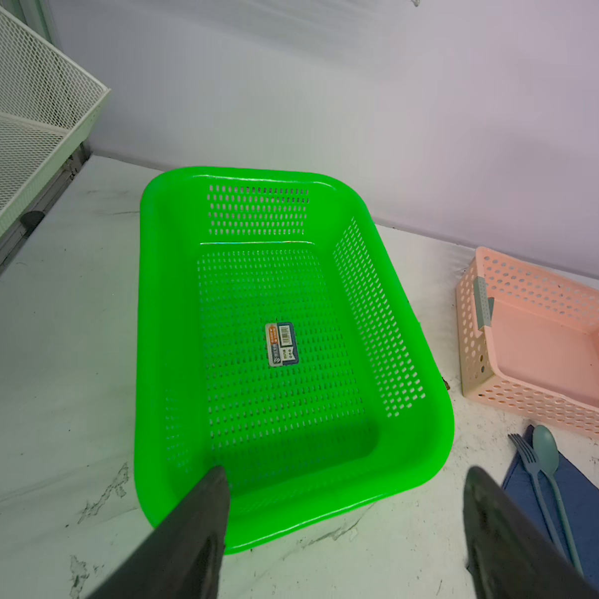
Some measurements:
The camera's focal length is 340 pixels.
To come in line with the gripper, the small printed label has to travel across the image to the right.
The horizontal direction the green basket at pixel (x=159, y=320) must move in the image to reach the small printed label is right.
